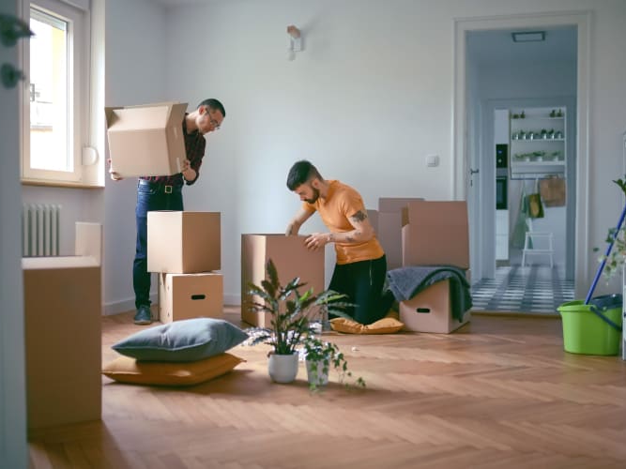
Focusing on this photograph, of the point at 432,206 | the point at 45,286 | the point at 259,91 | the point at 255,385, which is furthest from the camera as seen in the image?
the point at 259,91

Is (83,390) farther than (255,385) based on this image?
No

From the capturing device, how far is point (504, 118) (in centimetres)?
1017

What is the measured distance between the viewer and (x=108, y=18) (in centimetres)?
460

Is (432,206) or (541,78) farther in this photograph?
(541,78)

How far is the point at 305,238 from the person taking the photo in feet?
13.3

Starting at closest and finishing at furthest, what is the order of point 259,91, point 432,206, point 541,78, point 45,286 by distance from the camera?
1. point 45,286
2. point 432,206
3. point 259,91
4. point 541,78

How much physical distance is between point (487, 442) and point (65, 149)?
11.2ft

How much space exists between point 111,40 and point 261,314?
2.12 meters

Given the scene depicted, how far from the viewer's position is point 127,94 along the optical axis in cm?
486

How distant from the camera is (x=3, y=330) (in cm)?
151

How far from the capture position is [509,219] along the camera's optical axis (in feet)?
33.2

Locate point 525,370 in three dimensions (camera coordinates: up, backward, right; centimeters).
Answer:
(-58, -298, 90)

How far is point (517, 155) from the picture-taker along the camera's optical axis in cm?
1011

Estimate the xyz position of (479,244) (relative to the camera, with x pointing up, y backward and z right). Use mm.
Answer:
(-107, -7604, 1808)

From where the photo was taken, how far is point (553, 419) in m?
2.24

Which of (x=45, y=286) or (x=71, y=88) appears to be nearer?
(x=45, y=286)

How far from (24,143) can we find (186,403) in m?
2.26

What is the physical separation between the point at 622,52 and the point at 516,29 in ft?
2.27

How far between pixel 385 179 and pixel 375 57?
871 millimetres

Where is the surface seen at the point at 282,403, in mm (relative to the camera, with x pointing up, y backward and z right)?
(-589, -2432, -108)

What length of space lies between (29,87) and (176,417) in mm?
2629

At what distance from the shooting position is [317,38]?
509cm
